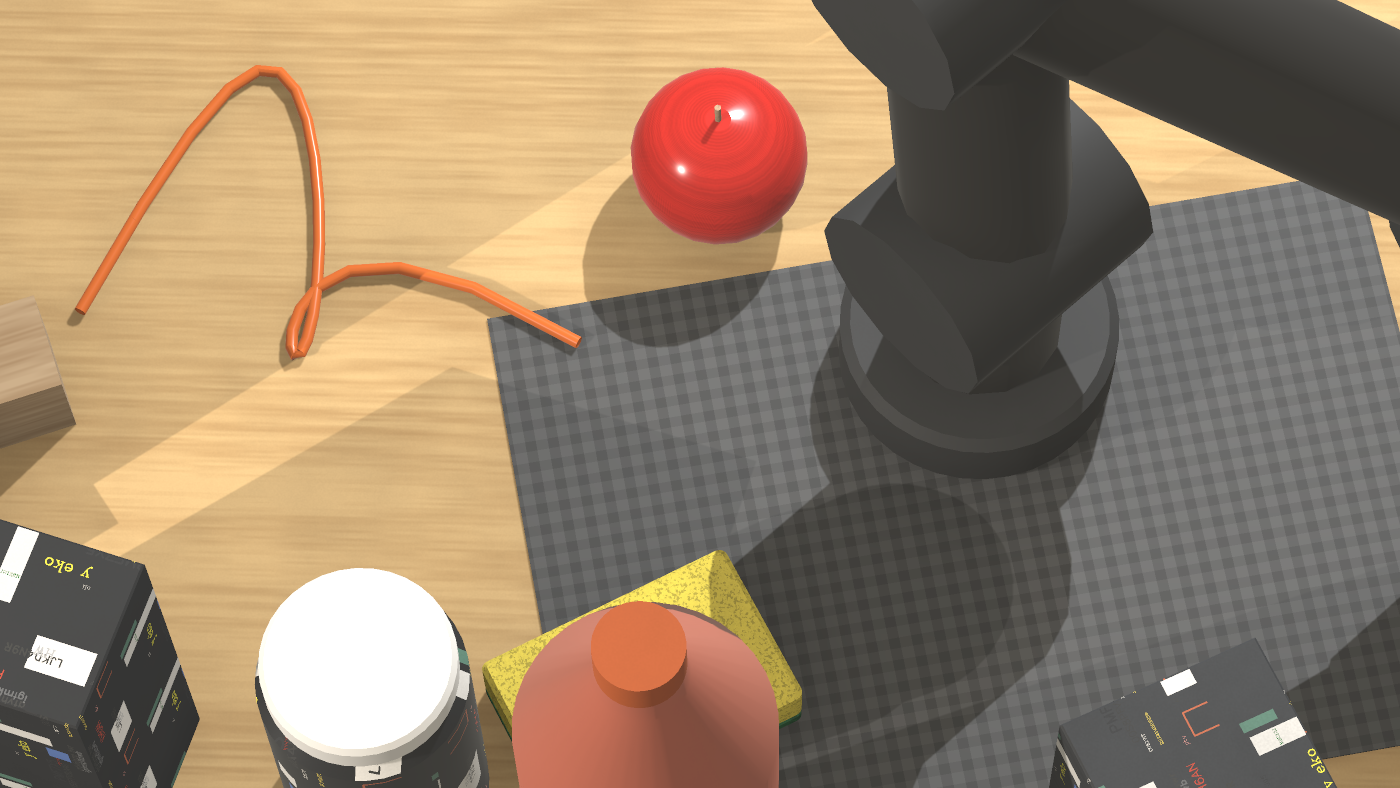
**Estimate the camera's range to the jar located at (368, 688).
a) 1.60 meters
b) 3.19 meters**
a)

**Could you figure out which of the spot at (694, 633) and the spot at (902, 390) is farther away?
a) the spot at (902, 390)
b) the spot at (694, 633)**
a)

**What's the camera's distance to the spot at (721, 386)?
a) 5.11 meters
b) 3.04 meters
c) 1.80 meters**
c)

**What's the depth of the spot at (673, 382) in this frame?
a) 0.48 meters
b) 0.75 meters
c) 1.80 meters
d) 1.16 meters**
c)

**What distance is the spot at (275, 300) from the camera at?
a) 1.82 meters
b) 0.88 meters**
a)

